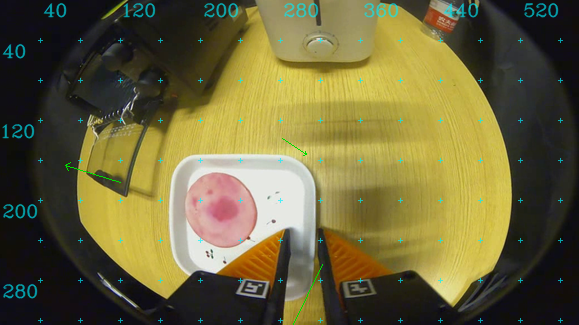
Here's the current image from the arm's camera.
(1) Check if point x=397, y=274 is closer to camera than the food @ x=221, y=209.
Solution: Yep
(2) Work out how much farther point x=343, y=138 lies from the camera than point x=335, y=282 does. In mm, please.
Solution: 91 mm
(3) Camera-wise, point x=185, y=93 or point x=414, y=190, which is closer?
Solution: Point x=414, y=190
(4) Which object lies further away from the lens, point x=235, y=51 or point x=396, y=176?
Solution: Point x=235, y=51
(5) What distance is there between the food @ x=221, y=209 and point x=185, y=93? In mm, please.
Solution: 178 mm
